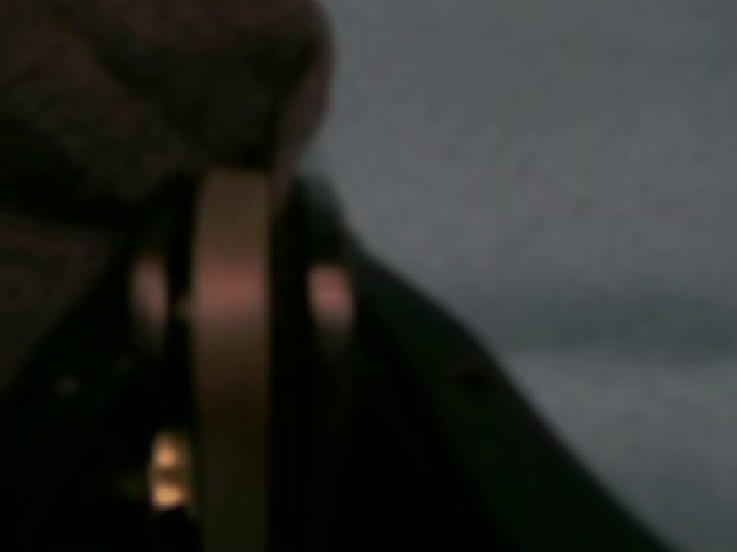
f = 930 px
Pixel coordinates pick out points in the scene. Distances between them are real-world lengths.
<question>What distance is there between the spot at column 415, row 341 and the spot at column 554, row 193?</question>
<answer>~2 inches.</answer>
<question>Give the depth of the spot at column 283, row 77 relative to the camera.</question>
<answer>~5 inches.</answer>
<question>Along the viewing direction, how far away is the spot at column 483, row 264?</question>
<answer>~6 inches.</answer>
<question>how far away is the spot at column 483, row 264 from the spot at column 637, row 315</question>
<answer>~1 inch.</answer>
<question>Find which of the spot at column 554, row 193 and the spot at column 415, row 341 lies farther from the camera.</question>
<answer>The spot at column 554, row 193.</answer>
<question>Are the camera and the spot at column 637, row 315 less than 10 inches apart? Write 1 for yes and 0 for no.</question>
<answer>1</answer>
